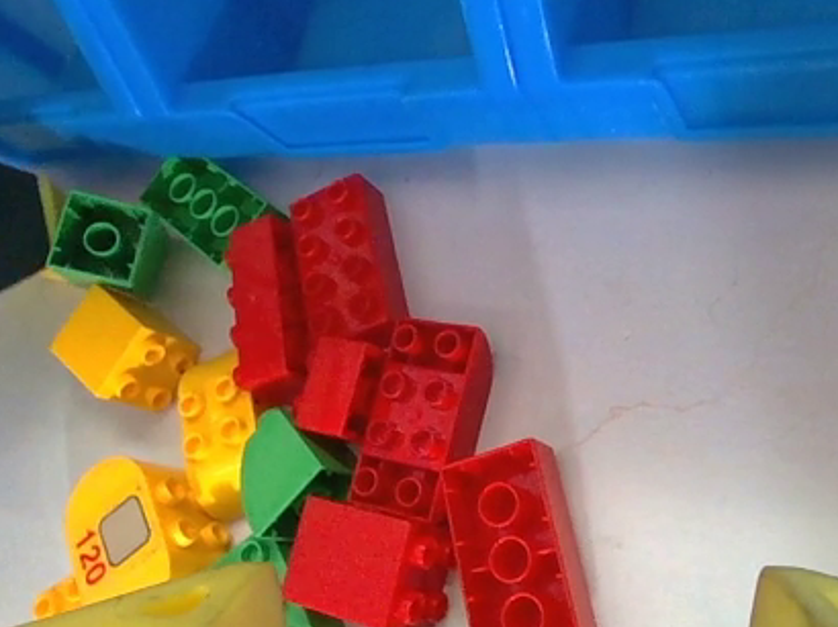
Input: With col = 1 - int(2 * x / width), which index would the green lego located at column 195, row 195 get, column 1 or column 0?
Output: Column 1.
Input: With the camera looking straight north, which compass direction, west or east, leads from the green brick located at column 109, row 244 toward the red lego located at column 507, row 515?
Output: East.
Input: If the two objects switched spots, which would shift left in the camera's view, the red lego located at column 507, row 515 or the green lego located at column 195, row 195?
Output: The red lego.
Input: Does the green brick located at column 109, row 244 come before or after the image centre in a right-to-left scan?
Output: After.
